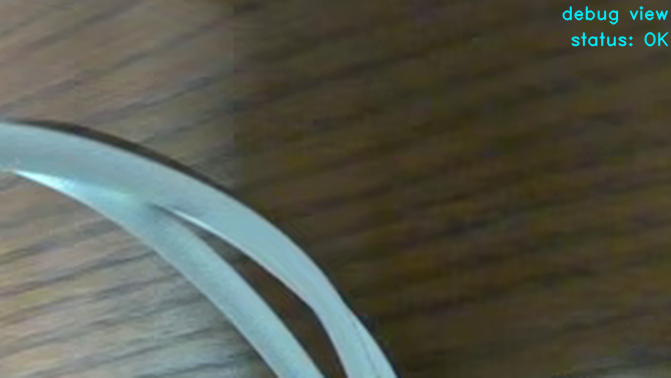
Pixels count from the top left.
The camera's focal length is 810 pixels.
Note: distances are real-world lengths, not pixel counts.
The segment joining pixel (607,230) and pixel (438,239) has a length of 2 centimetres.
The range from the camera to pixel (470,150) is 8 centimetres.
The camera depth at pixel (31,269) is 10 centimetres.
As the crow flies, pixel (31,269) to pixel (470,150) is 5 centimetres.
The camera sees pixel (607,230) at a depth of 8 centimetres.
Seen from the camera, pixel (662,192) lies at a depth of 8 centimetres.
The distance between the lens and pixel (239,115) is 9 centimetres.
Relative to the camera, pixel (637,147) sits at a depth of 8 centimetres.
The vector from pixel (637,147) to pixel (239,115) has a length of 4 centimetres.
